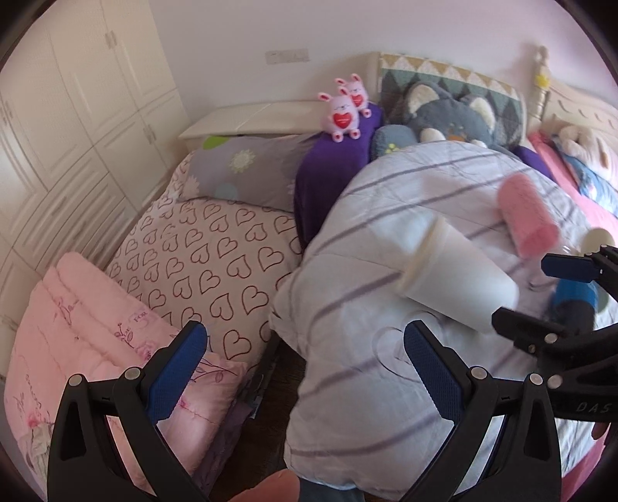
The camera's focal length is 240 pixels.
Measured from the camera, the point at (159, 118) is 130.0 cm away.
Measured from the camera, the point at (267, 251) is 80.5 cm away.
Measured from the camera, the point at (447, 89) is 66.4 cm away.
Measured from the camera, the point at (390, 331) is 18.0 cm away.
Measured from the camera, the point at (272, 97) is 122.6 cm away.
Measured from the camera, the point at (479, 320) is 14.6 cm away.
